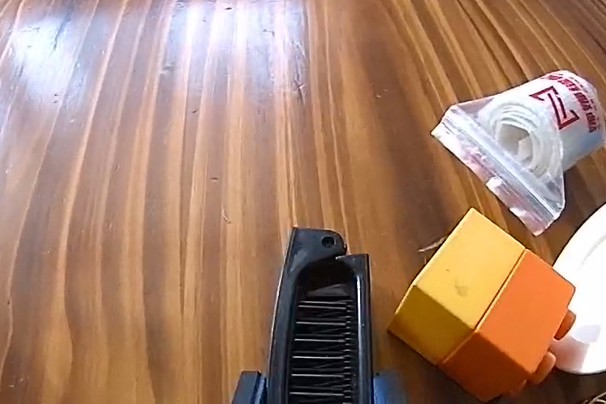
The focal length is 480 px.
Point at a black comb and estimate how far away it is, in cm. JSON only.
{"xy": [319, 402], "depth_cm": 11.6}
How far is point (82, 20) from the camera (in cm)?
21.6
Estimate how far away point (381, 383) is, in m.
0.113
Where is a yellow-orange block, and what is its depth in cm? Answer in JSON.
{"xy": [462, 279], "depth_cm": 11.8}
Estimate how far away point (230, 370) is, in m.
0.134
